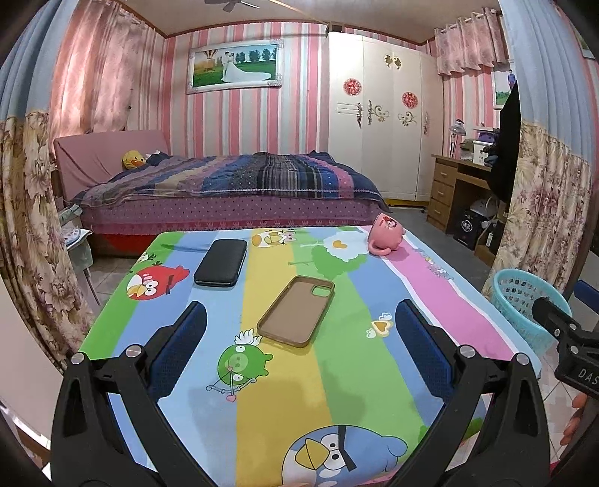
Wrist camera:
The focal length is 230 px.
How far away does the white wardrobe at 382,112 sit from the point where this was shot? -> roughly 2.29 metres
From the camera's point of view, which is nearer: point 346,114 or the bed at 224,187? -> the bed at 224,187
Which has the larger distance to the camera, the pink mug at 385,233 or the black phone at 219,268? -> the pink mug
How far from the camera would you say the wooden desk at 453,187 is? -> roughly 1.78 metres
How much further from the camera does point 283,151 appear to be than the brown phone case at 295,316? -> roughly 2.66 metres
